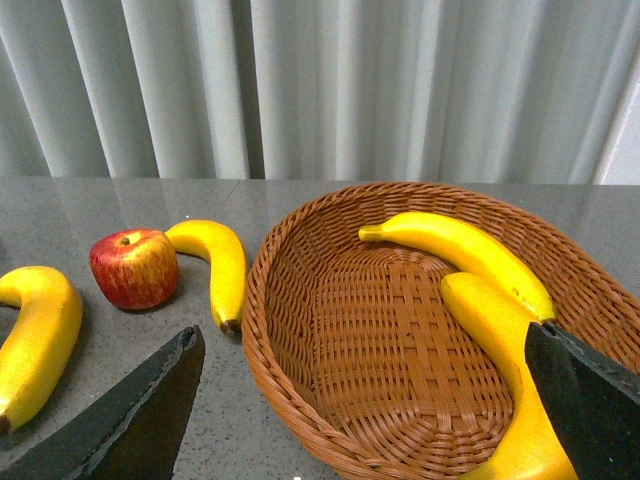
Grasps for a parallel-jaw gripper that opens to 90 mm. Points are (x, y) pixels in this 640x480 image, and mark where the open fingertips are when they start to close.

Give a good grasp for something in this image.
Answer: [[82, 282], [188, 260]]

